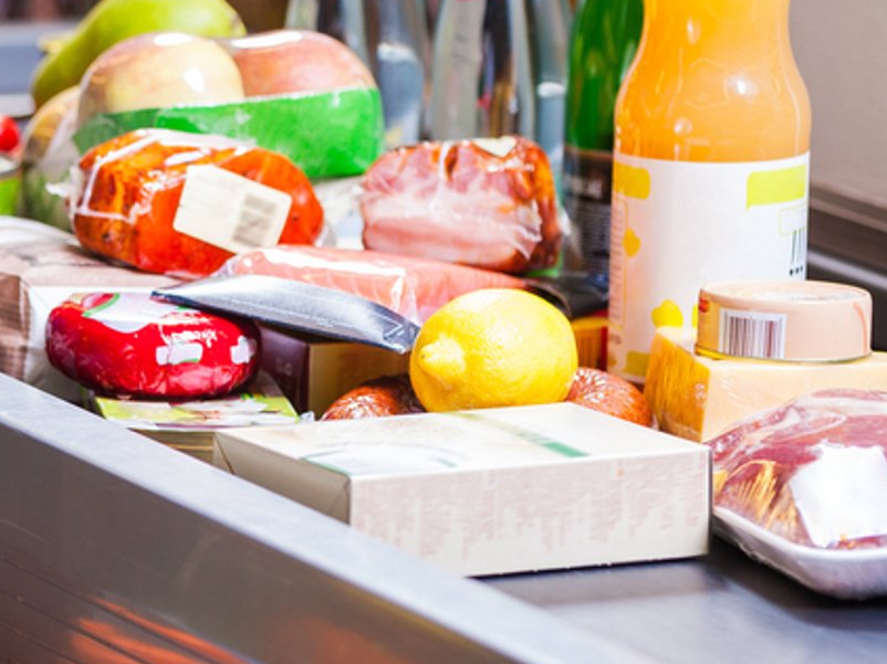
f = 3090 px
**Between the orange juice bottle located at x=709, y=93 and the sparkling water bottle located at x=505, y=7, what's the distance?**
1 foot

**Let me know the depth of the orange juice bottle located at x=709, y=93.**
4 feet

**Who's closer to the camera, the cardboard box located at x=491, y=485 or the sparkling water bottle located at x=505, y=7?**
the cardboard box

